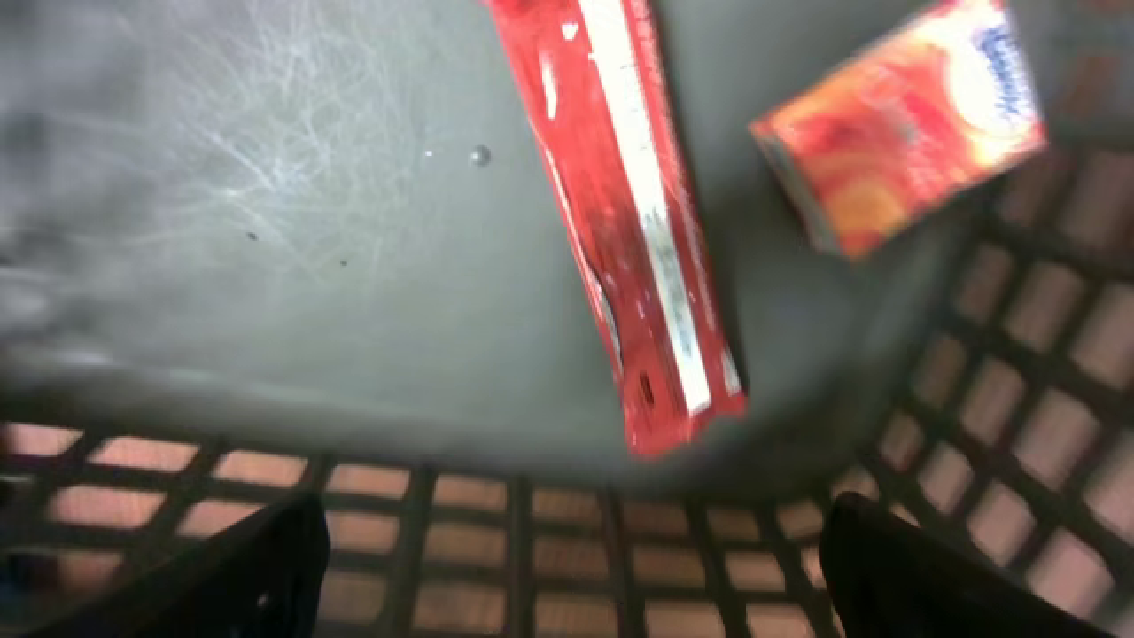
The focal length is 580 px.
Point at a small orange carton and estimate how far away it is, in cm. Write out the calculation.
Position in the image: (915, 123)
Endpoints: (864, 51), (951, 195)
Span in the image = √((951 − 864)² + (195 − 51)²) = 168 px
Physical span ≈ 5.4 cm
Depth = focal length × physical span ÷ span in the image = 580 × 5.4 ÷ 168 = 18.6 cm
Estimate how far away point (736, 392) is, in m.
0.227
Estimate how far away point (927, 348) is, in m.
0.222
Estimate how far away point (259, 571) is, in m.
0.078
